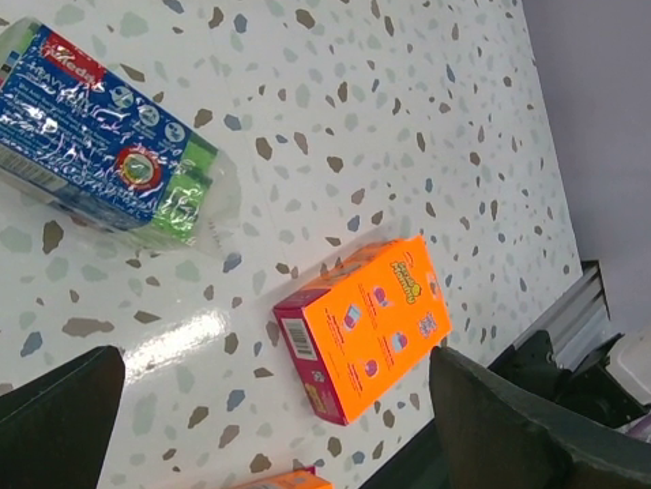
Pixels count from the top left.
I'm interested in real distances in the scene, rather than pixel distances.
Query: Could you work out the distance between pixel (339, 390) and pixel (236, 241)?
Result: Roughly 13.8cm
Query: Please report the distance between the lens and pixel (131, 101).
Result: Roughly 28.1cm
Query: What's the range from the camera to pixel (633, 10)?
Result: Roughly 67.2cm
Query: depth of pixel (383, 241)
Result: Roughly 51.2cm
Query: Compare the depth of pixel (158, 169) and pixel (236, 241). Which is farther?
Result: Pixel (236, 241)
